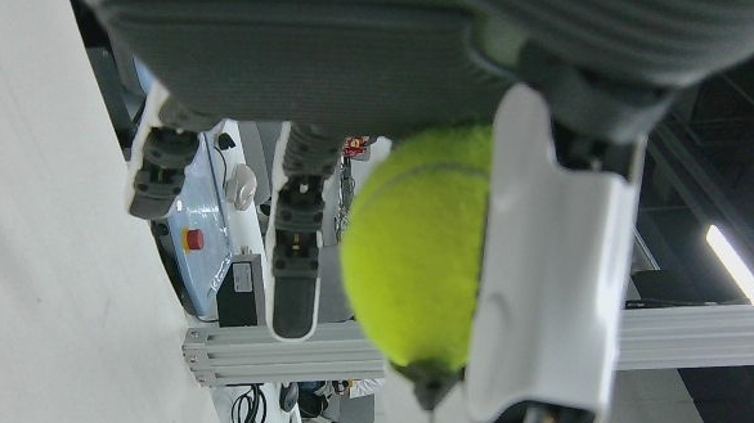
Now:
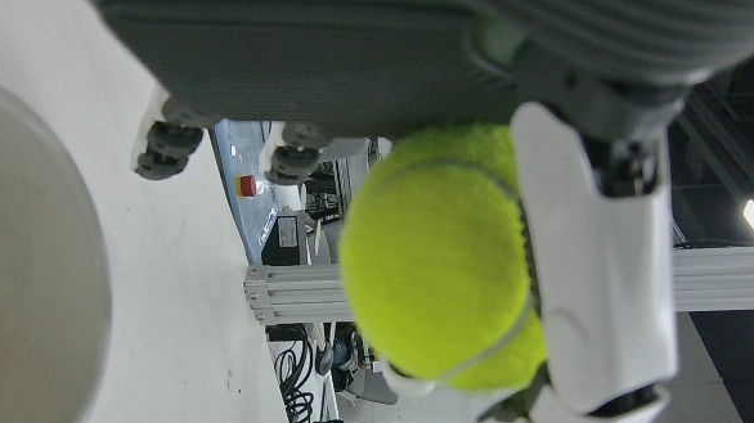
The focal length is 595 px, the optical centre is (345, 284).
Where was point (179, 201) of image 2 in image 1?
[103, 279]
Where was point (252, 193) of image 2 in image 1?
[200, 246]
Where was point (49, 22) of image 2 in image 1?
out of view
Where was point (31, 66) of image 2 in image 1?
out of view
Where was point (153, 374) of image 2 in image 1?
out of view
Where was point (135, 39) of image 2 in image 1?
on the gripper
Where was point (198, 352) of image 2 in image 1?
out of view
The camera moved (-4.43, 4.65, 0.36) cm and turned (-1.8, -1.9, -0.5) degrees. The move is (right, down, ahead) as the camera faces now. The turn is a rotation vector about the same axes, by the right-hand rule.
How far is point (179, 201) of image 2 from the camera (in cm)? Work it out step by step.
In image 1: (103, 279)
Lens distortion: small
With the camera's turn undone = (103, 279) rotated by (1.8, 1.9, 0.5) degrees = (126, 258)
Disparity in y = 258 - 201 = 57 px
Pixels from centre = 258 - 284 = -26 px
Depth = (focal length × move down - pixels from centre × move ahead) / disparity = (595 × 4.65 - (-26) × 0.36) / 57 = (2766.75 - (-9.36)) / 57 = 2776.11 / 57 = 48.7 cm
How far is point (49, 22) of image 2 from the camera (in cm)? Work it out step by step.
In image 1: out of view, so can't triangulate
Depth ≈ 31.4 cm
